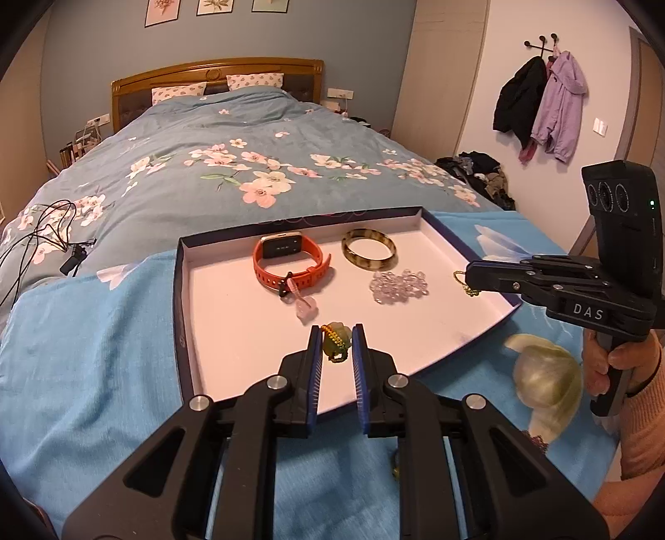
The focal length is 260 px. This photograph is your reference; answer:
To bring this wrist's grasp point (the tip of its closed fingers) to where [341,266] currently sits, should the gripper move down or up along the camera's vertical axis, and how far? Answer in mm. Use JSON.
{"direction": "up", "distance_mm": 36}

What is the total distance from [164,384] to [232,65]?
2187 millimetres

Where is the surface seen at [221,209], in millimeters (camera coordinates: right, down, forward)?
(-196, -100, 404)

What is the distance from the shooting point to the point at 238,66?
1.42 meters

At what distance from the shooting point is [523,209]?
1.33 metres

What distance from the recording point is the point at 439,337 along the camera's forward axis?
0.21 m

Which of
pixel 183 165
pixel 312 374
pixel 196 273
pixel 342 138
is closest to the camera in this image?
pixel 312 374

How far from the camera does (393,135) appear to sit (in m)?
2.41

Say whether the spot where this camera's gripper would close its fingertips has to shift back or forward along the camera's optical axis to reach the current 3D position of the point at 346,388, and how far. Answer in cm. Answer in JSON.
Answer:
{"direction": "forward", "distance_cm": 3.3}

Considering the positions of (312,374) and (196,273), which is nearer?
(312,374)

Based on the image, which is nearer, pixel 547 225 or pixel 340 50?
pixel 547 225

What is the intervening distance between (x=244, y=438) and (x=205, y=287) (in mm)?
183

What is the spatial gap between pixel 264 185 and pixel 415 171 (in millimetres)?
560

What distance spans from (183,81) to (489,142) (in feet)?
7.60

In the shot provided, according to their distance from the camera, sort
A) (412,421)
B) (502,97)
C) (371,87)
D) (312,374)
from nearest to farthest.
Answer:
(412,421) < (312,374) < (502,97) < (371,87)

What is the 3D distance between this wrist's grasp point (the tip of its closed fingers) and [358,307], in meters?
0.09

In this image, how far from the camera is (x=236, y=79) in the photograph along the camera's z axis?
1.41m

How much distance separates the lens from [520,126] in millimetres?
1044

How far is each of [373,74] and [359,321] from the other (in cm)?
256.4

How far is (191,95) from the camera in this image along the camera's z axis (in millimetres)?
1309

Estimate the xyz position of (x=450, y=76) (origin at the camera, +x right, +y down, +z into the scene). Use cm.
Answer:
(94.7, -157.7, 151.2)

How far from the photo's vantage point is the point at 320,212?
0.47m

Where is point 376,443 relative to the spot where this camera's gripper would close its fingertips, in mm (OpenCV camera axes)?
(27, 79, 5)

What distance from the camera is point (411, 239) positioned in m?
0.32

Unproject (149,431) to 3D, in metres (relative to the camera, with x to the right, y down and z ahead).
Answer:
(-0.120, 0.106, 0.106)

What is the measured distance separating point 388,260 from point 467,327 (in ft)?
0.35

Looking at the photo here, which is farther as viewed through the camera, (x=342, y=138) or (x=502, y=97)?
(x=502, y=97)
